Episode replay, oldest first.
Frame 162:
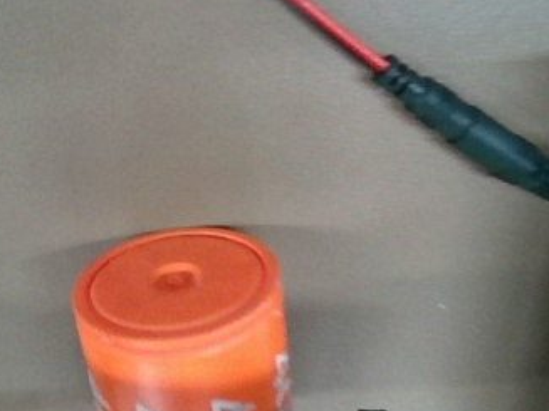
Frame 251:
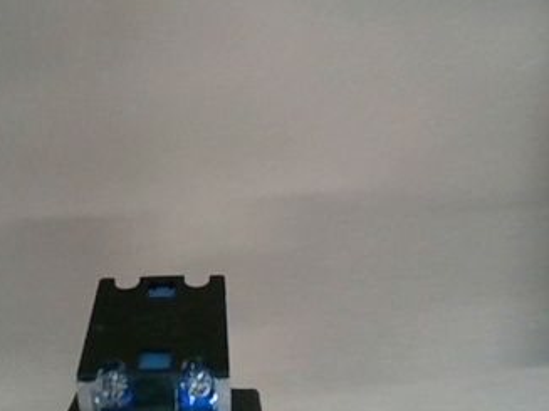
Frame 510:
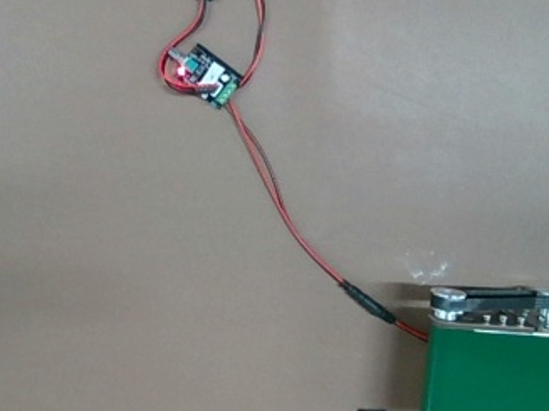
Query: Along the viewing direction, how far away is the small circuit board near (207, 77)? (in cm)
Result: 54
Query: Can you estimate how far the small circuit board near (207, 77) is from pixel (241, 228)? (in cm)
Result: 13
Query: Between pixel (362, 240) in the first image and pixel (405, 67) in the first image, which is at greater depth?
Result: pixel (362, 240) in the first image
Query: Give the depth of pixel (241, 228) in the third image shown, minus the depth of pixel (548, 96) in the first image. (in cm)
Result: 42
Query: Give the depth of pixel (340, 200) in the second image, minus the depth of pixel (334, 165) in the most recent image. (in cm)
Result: -37
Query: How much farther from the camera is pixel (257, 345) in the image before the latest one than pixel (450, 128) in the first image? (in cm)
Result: 8
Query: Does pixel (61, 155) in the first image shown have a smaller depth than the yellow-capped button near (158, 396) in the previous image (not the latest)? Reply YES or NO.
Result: NO
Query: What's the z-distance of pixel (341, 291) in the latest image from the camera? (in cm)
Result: 60
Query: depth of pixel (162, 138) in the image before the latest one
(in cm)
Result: 20
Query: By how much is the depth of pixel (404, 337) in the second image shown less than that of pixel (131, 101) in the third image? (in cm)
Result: 30
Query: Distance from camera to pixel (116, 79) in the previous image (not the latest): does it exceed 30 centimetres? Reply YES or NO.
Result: NO
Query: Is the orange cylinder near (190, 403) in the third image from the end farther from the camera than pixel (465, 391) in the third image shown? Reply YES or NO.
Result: NO
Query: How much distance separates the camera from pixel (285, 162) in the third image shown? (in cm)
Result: 57
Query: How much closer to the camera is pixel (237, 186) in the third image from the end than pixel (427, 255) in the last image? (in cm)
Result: 44
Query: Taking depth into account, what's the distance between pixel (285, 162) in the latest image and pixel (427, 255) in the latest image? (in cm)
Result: 15
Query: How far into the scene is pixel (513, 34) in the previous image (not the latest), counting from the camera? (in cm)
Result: 20
